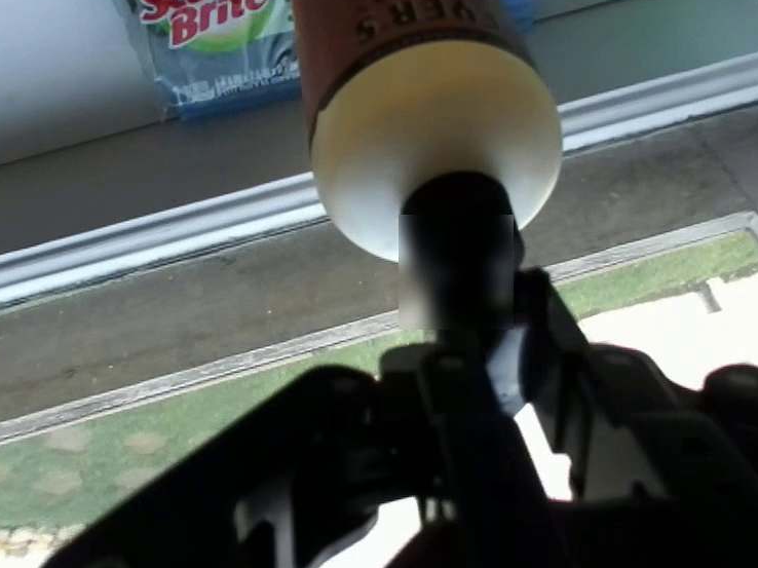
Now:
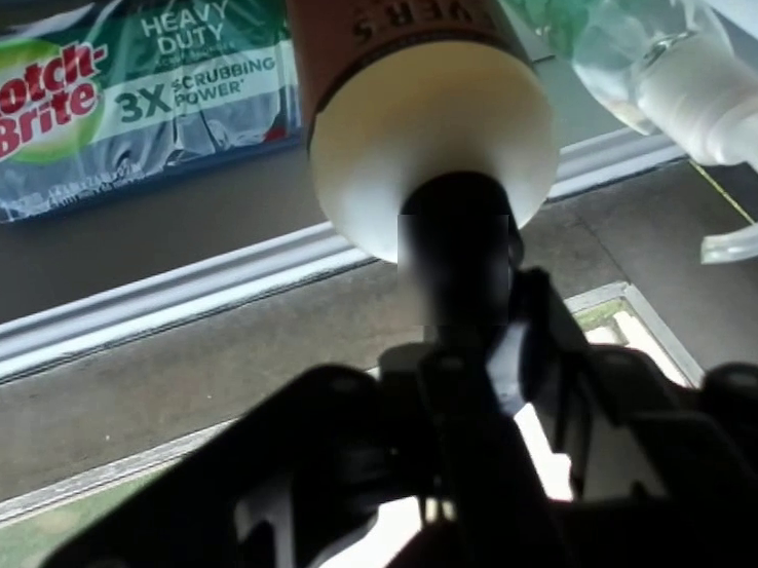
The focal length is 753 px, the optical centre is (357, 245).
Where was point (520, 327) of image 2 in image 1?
on the gripper
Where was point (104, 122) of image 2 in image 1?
[272, 19]
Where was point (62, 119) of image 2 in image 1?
[236, 13]
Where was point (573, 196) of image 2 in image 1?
[715, 115]
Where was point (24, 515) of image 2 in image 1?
[171, 392]
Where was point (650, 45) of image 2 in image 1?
out of view
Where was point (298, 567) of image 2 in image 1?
on the gripper
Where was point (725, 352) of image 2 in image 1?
out of view
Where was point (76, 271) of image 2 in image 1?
[241, 164]
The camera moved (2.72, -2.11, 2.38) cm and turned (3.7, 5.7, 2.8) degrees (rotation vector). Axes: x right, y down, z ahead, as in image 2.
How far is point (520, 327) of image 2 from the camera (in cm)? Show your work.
Same point in image 1: it moves with the camera, so can't triangulate
Estimated depth ~ 15.5 cm
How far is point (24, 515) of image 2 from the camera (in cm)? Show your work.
Same point in image 1: (171, 392)
Lens distortion: small
Corrected for the turn = (171, 392) rotated by (-3.7, -5.7, -2.8) degrees = (95, 460)
Parallax in x = 95 - 24 = 71 px
Pixels from centre = 95 - 357 = -262 px
Depth = (focal length * move right - pixels from centre * move ahead) / parallax = (753 * 2.72 - (-262) * 2.38) / 71 = (2048.16 - (-623.56)) / 71 = 2671.72 / 71 = 37.6 cm
